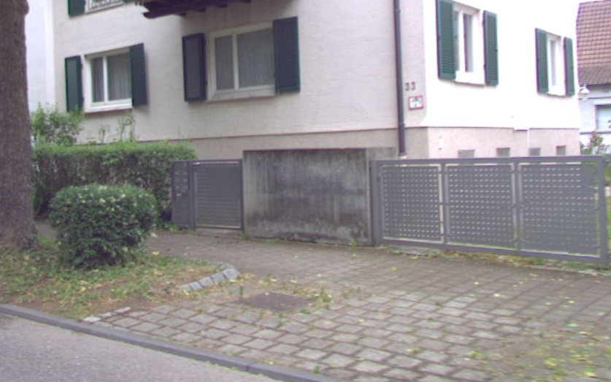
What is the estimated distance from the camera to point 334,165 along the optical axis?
9.74 m

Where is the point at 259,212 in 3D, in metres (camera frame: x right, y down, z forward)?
(-0.67, 0.30, 10.49)

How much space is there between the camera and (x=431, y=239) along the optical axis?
30.0ft

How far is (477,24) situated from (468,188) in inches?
241

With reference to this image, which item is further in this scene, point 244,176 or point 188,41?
point 188,41

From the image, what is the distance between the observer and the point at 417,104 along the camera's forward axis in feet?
40.1

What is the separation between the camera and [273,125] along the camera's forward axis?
13893 mm

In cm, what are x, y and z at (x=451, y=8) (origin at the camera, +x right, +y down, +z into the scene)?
(245, -303, 1271)

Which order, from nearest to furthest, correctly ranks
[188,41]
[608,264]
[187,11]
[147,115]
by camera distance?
[608,264] < [187,11] < [188,41] < [147,115]

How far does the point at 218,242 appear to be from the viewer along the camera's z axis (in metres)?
10.1

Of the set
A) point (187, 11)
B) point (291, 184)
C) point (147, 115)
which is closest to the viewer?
point (291, 184)

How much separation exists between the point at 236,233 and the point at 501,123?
20.4 feet

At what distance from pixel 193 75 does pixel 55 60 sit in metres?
4.91

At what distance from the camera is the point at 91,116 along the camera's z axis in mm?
16704

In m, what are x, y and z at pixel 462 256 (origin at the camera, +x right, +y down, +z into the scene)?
(1.77, 0.73, 8.85)

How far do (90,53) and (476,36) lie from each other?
342 inches

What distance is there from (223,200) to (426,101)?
372cm

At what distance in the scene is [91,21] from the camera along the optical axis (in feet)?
54.7

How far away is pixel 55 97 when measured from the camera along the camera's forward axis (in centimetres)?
1765

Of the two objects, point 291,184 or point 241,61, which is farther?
point 241,61

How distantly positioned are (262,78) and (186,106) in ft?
6.35

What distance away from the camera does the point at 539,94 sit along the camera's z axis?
16612 mm

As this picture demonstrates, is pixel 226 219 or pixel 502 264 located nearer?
pixel 502 264
